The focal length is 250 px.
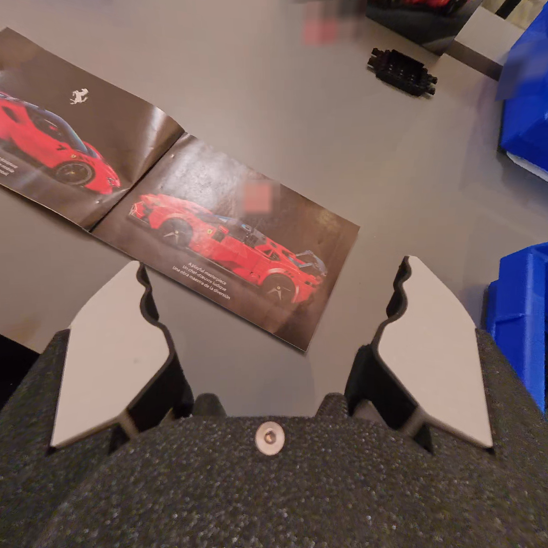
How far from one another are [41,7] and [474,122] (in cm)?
51.9

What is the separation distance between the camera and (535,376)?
164 millimetres

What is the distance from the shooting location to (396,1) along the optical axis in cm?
32.3

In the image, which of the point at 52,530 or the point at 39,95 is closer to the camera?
the point at 52,530

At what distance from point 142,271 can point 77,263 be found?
112 mm

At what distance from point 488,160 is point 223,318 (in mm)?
373

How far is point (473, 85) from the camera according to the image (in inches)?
13.74

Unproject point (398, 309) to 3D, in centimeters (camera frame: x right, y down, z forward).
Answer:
(4.6, 1.3, 9.2)

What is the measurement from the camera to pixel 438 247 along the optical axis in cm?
25.1

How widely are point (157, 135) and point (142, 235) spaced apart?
0.104 metres

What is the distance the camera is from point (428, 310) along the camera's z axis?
0.085 metres

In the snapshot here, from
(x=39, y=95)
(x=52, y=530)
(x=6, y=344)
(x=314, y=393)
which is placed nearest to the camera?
(x=52, y=530)

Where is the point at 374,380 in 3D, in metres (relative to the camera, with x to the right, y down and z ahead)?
(0.028, 0.030, 0.070)

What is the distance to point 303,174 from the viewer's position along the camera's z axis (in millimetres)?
247

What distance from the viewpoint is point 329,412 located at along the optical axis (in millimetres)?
58

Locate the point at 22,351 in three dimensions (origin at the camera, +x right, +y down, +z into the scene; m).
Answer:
(-0.229, 0.070, 0.228)

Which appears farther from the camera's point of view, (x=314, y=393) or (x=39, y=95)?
(x=39, y=95)

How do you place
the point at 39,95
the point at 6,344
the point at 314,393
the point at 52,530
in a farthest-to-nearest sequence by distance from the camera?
the point at 6,344, the point at 39,95, the point at 314,393, the point at 52,530

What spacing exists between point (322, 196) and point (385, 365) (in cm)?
20.4

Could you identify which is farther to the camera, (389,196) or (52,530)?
(389,196)

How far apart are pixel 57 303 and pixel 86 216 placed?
0.229 feet

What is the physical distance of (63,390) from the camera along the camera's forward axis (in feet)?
0.208

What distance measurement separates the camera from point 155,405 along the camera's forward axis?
0.219 ft
